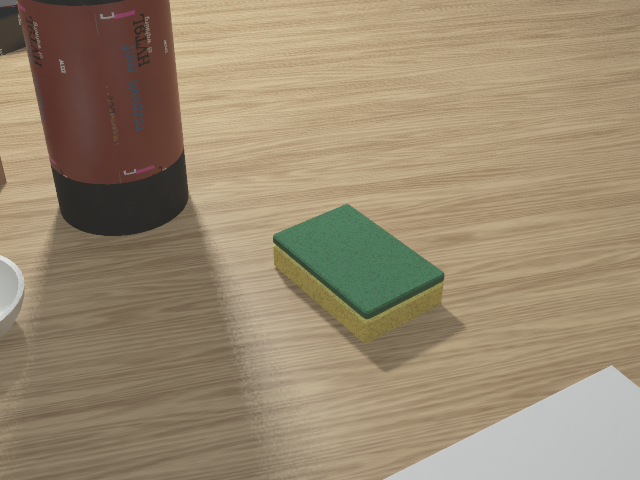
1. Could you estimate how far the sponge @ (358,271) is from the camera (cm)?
49.1
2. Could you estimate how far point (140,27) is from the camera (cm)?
49.0
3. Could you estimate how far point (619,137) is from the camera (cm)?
67.1
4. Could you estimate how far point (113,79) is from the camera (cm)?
49.7
